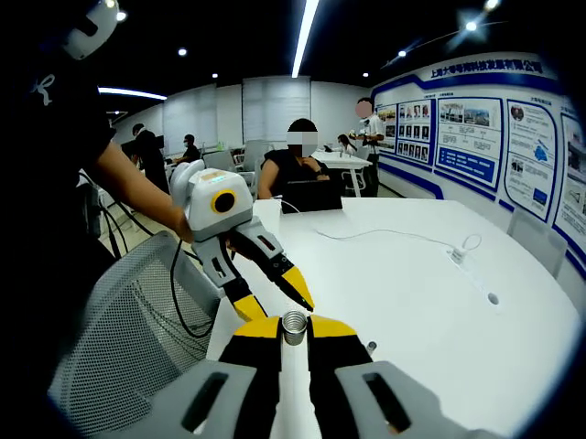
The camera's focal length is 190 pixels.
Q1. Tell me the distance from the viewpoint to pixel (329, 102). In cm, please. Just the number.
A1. 392.5

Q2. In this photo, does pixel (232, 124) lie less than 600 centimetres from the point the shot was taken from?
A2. Yes

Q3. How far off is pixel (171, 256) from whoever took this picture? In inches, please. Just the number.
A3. 10.3

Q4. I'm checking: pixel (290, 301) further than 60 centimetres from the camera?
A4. No

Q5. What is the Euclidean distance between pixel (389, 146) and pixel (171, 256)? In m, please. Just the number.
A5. 4.214

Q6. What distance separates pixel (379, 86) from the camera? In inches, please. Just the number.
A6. 127.1

